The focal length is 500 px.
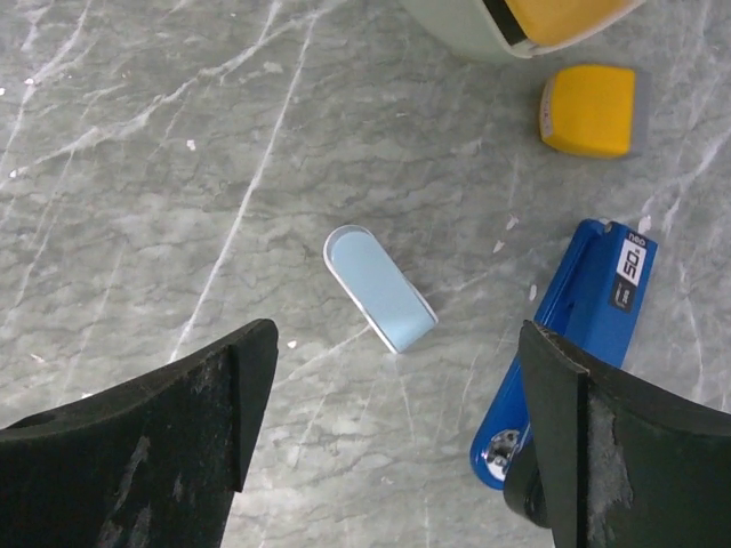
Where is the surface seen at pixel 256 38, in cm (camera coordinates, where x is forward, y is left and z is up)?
(24.6, 5.2, 11.5)

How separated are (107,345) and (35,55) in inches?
5.41

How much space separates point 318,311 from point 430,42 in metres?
0.149

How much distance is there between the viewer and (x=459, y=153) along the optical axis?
0.837 feet

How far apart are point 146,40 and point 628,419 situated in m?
0.260

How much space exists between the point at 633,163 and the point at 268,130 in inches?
7.74

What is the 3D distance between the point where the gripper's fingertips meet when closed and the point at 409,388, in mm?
120

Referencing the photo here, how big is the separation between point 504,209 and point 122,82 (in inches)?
7.72

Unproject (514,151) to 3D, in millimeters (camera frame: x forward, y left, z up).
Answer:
(257, -80, 65)

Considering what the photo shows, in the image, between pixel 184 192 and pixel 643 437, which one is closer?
pixel 643 437

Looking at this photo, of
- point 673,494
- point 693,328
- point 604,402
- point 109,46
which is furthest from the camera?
point 693,328

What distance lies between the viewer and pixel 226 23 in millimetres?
245

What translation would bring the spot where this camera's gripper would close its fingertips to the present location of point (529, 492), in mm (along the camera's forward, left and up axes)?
(64, -63, -79)

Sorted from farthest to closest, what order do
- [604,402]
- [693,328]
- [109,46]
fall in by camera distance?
[693,328] → [109,46] → [604,402]

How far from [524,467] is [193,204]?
199 mm

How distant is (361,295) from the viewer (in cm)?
21.9

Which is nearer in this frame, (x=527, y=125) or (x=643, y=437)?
(x=643, y=437)

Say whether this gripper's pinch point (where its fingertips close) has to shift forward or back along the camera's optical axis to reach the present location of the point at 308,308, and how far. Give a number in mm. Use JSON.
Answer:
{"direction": "forward", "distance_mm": 106}

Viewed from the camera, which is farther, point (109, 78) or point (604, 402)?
point (109, 78)

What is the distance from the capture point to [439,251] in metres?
0.257

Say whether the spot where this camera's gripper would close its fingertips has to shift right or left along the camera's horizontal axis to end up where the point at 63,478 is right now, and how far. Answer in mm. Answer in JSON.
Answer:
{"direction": "left", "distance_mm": 47}

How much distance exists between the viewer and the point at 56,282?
24.7 centimetres

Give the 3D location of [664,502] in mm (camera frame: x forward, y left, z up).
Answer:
(60, -38, -30)

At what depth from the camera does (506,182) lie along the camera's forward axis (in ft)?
0.845

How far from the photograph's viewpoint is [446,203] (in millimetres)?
256

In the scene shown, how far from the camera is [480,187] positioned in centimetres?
25.7

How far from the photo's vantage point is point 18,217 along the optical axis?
244mm
